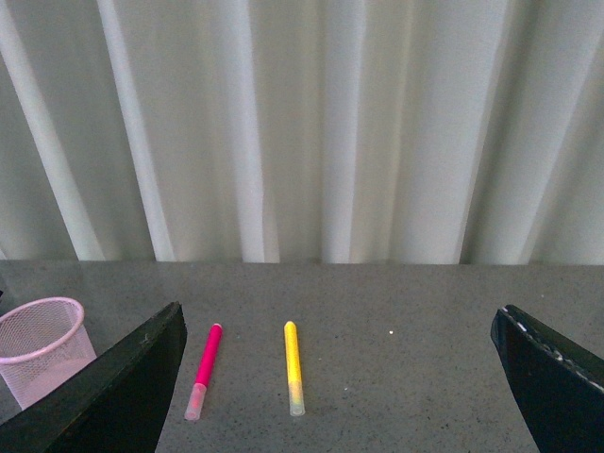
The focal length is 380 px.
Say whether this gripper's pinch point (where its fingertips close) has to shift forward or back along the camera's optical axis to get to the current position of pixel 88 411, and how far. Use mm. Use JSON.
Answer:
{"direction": "back", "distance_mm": 37}

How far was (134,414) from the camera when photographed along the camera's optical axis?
76 millimetres

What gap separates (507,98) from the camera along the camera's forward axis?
1.753ft

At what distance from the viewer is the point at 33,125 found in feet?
1.75

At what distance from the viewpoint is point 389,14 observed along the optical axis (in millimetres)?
471

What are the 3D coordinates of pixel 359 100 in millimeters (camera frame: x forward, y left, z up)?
(507, -77, 177)

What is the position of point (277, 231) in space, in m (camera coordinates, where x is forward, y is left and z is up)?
(0.645, 0.042, -0.001)

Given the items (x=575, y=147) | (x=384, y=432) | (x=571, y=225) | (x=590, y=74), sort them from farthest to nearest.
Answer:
(x=571, y=225) > (x=575, y=147) > (x=590, y=74) > (x=384, y=432)

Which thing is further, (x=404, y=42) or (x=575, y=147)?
(x=575, y=147)

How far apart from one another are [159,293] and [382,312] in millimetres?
339

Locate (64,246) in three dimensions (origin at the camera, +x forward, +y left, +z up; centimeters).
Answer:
(68.9, 43.9, -2.9)

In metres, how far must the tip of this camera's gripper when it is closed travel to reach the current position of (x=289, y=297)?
0.47

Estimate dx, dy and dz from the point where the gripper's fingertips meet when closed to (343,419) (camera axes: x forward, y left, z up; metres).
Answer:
(0.288, -0.035, -0.173)

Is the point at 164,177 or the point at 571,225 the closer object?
the point at 164,177

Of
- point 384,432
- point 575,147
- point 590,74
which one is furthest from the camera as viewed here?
point 575,147

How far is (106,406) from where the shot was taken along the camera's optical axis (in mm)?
68

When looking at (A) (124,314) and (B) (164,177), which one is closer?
(A) (124,314)

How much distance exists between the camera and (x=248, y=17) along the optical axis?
45.8cm

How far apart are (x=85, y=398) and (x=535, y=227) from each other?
676 mm

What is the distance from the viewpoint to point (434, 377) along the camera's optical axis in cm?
43.3

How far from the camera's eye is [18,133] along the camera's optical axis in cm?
57.8

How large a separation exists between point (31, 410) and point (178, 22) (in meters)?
0.54

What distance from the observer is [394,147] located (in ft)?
1.90

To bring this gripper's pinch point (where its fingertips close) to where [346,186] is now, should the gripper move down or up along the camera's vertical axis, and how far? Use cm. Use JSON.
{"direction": "up", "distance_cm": 9.1}

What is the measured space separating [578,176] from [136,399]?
705 mm

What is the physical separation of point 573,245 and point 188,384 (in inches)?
25.67

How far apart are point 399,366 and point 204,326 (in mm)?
262
